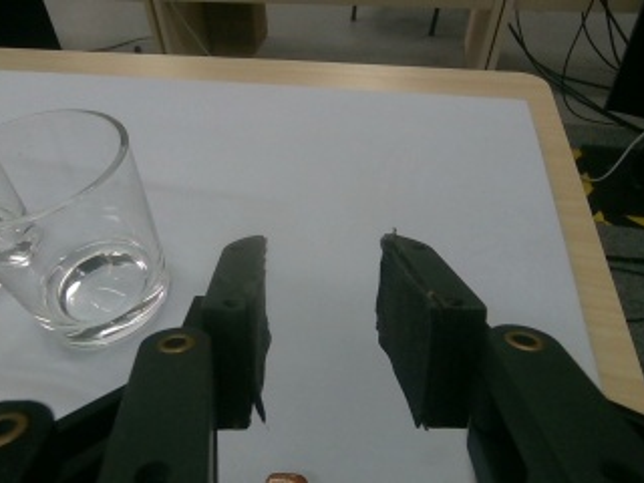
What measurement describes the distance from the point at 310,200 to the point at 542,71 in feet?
6.111

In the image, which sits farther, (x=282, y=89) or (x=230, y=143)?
(x=282, y=89)

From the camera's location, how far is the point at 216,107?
34.6cm

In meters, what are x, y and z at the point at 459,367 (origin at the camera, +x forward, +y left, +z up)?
(0.076, -0.023, -0.021)

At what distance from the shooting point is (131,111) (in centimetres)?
34.4

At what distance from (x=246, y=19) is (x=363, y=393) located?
2059mm

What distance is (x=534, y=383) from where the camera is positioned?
0.202ft

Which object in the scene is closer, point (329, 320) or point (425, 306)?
point (425, 306)

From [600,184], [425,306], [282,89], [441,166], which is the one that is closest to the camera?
[425,306]

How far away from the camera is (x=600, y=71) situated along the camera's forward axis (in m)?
1.796

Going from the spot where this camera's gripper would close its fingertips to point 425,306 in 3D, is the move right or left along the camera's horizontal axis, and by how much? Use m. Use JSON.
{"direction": "right", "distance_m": 0.019}

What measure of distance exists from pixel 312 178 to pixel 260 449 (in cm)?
16.7

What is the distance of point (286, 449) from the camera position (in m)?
0.167

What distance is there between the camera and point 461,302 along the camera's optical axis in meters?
0.075

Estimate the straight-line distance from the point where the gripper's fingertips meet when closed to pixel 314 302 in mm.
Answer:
104

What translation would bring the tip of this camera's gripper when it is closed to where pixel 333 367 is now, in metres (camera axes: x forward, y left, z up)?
(0.078, -0.006, -0.048)

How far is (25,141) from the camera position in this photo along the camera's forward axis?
17.7 cm

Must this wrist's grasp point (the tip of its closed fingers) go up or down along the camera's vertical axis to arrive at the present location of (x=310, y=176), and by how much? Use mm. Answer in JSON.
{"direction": "up", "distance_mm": 49}

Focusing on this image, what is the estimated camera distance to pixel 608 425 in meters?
0.055

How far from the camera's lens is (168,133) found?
0.321 m

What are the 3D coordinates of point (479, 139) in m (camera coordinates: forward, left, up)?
(0.310, -0.107, 0.070)

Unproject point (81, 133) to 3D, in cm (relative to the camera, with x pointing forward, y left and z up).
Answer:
(18.0, 10.4, 4.7)

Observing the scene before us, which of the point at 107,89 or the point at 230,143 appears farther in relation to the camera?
the point at 107,89

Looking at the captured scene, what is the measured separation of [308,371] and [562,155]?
25.4 cm

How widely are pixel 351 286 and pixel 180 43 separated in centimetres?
185.1

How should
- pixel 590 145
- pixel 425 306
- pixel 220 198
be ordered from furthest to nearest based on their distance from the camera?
pixel 590 145
pixel 220 198
pixel 425 306

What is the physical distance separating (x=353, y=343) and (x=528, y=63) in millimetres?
1978
